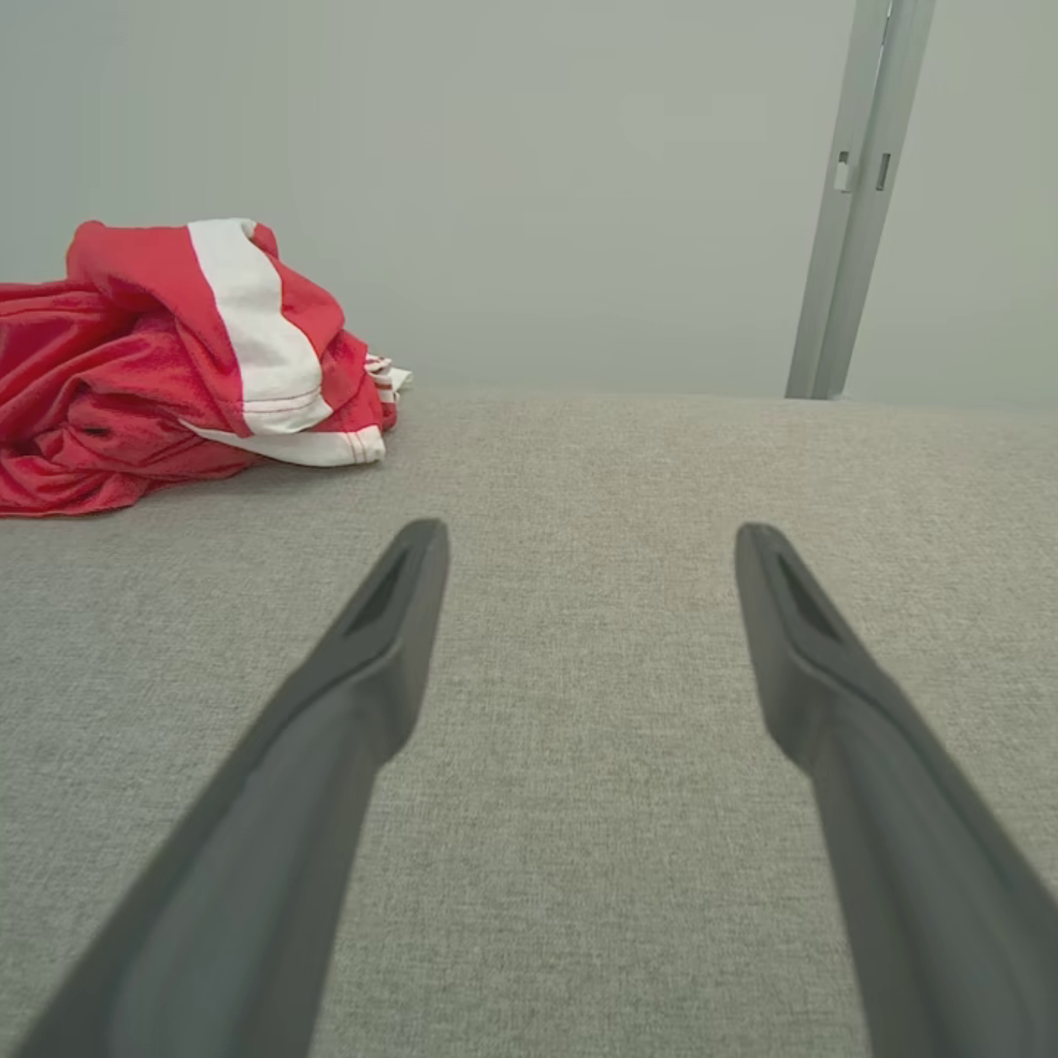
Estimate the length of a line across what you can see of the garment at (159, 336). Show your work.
Actual span ≈ 12.8 cm
Endpoints: (155, 228), (166, 483)
Span in the image = √((166 - 155)² + (483 - 228)²) = 255 px
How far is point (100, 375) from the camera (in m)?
0.32
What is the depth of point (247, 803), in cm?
6.3
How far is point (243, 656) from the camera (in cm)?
26.3
